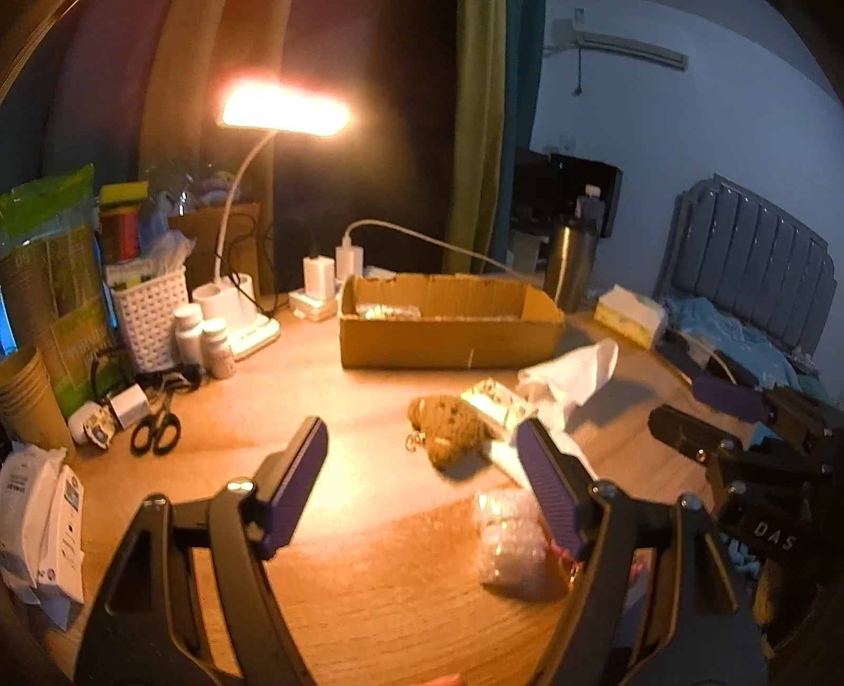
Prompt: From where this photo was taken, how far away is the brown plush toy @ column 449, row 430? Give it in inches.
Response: 9.9 in

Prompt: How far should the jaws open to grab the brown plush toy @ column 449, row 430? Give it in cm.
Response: 6.7 cm

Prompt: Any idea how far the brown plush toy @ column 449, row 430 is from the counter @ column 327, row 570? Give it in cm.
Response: 14.4 cm

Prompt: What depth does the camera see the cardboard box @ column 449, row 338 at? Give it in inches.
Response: 13.6 in

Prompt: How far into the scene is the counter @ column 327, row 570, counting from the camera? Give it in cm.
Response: 16.3 cm

